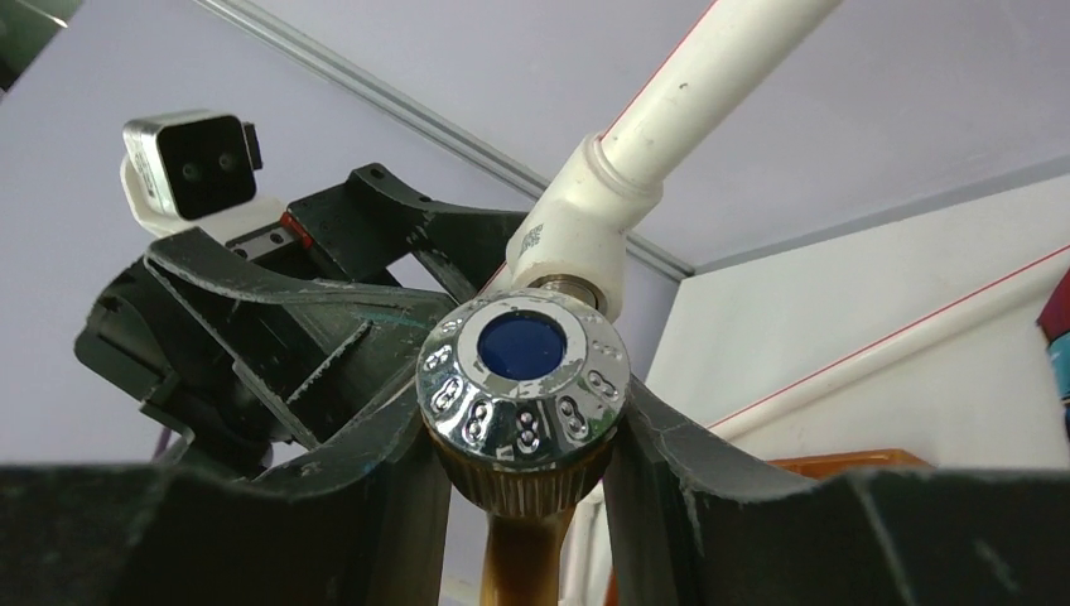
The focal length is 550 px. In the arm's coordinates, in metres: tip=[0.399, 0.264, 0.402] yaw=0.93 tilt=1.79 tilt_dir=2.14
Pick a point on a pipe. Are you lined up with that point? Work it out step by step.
Pipe: pixel (748, 32)
Where the gripper would land if it went straight down: below the picture
Offset right in the picture ~ 0.098 m
Offset up in the picture ~ 0.019 m
Picture right, in the arm's axes = (cos(yaw), sin(yaw)) = (cos(0.93), sin(0.93)) = (0.598, 0.802)
Picture up, in the arm's axes = (-sin(yaw), cos(yaw)) = (-0.802, 0.598)
Move = offset right * picture right + offset up * picture up = 0.098 * (0.598, 0.802) + 0.019 * (-0.802, 0.598) = (0.043, 0.090) m
Target = tip + move = (0.399, 0.264) + (0.043, 0.090) = (0.442, 0.354) m
Length of the move = sqrt(0.043**2 + 0.090**2) = 0.100 m
Lined up (within 0.02 m)? 0.100 >= 0.02, so no
